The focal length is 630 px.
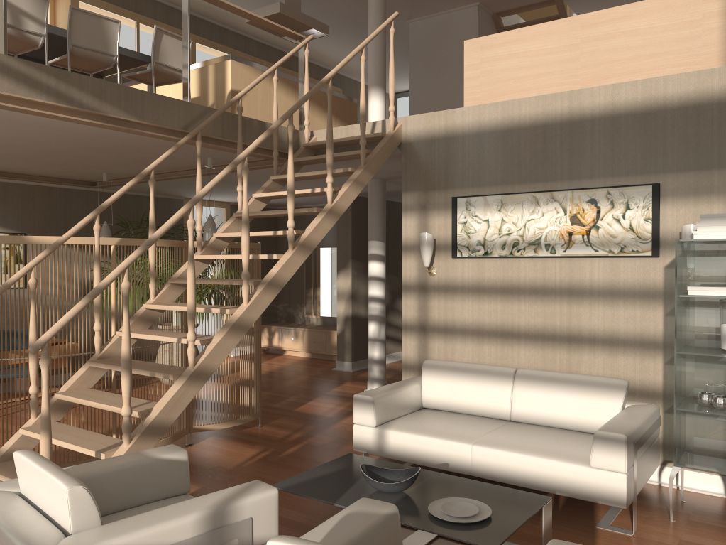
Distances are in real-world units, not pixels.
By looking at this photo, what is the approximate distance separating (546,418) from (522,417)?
16 centimetres

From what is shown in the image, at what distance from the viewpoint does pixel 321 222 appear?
446 centimetres

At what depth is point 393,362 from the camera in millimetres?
9255

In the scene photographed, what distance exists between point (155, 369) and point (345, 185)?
6.43ft

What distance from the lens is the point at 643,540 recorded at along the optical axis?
3.34 metres

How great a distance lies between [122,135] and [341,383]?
397 centimetres

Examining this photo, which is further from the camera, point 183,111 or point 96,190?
point 96,190

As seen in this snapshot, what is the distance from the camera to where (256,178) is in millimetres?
7004

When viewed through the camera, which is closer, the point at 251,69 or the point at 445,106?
the point at 251,69

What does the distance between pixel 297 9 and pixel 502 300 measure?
4.82 metres

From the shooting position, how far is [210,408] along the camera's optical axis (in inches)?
249

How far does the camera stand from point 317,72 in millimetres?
11509

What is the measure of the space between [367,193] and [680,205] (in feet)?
16.1

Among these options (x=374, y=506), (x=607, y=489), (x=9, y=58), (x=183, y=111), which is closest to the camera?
(x=374, y=506)

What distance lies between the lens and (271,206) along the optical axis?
1050cm

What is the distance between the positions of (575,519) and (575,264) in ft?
5.74

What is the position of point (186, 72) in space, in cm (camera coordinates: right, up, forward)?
(-136, 154, 483)

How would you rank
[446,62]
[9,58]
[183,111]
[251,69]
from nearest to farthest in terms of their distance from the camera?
1. [9,58]
2. [183,111]
3. [251,69]
4. [446,62]

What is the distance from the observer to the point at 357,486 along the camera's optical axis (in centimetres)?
330

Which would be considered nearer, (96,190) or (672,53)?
(672,53)

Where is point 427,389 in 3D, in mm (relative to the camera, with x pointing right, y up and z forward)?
(477, -860, 4651)

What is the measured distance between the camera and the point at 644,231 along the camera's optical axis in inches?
166

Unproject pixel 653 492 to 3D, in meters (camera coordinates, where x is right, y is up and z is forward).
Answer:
(1.86, -1.41, 4.03)
